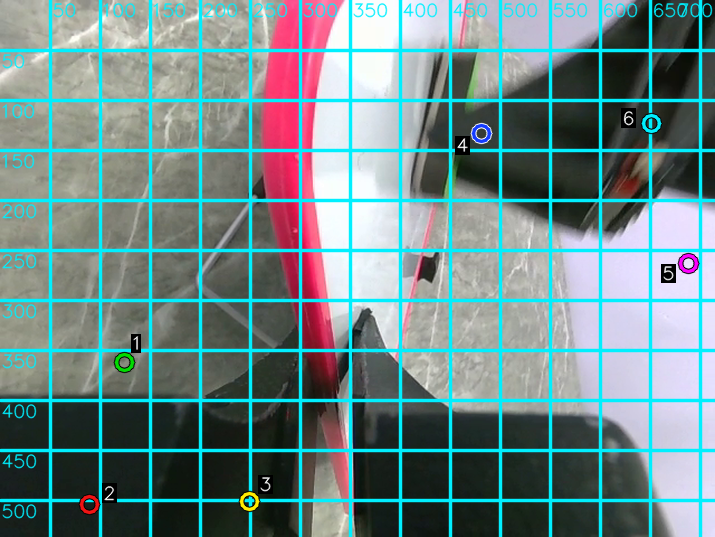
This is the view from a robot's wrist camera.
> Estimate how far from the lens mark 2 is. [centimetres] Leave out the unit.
3.1
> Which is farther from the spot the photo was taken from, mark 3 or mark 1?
mark 1
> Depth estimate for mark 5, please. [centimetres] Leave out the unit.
69.3
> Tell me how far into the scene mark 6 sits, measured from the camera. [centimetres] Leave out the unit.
16.9
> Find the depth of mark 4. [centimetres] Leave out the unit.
19.3
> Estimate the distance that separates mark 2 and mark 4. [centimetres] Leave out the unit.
19.5
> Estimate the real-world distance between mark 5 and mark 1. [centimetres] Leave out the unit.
80.6
